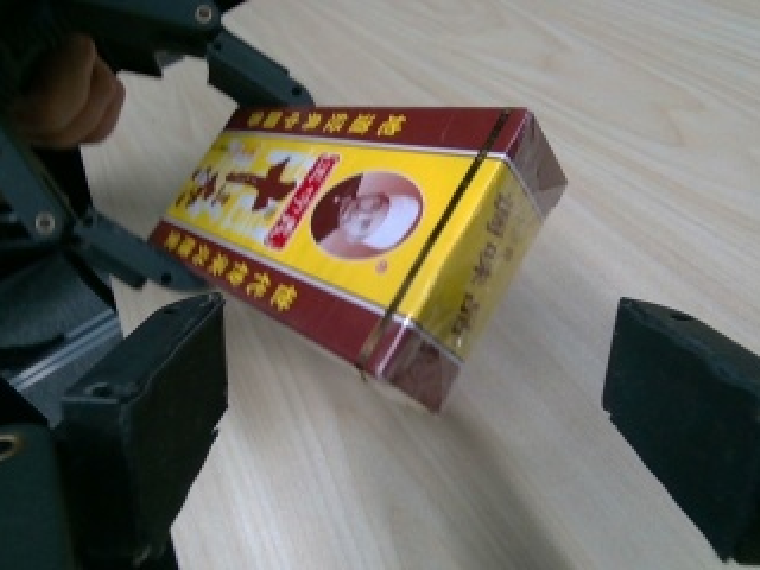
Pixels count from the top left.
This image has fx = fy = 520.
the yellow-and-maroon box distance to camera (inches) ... 4.5
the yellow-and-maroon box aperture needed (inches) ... 2.2
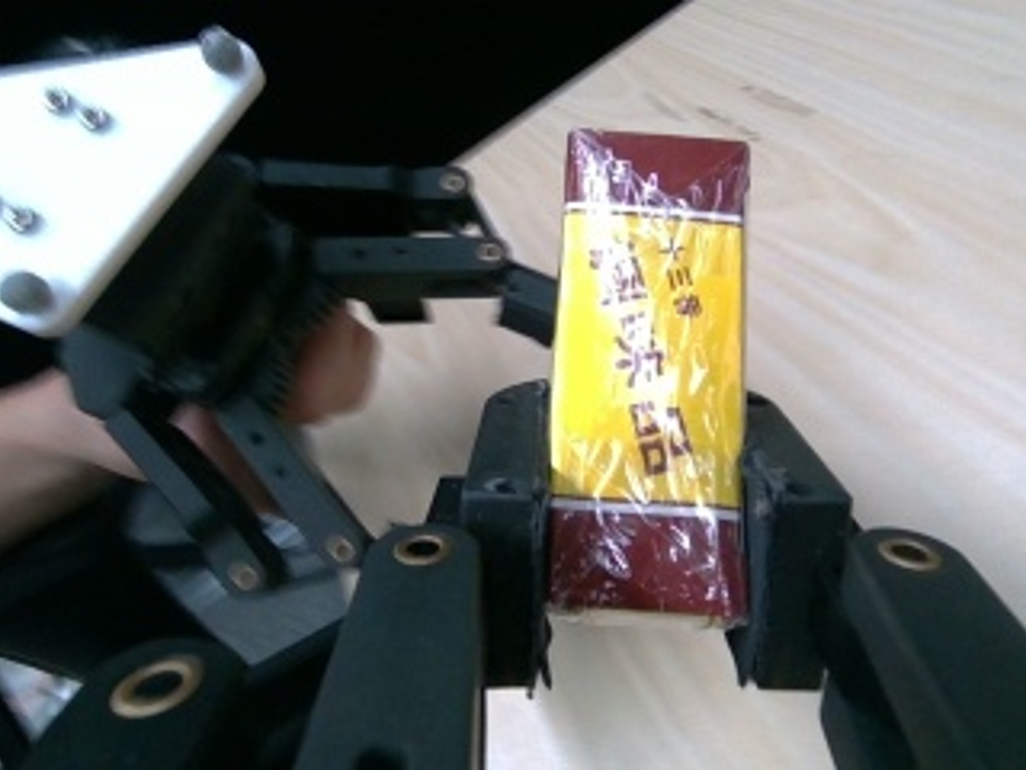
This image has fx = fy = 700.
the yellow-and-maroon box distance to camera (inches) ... 3.4
